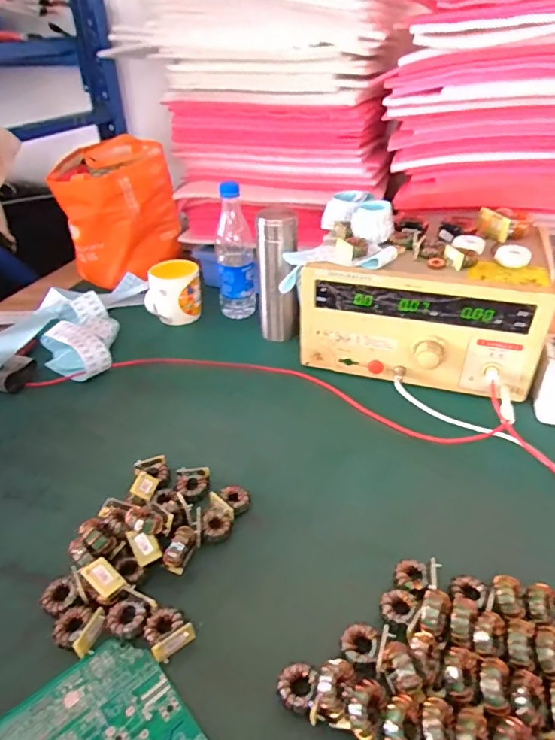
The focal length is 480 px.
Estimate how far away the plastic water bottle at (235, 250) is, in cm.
84.0
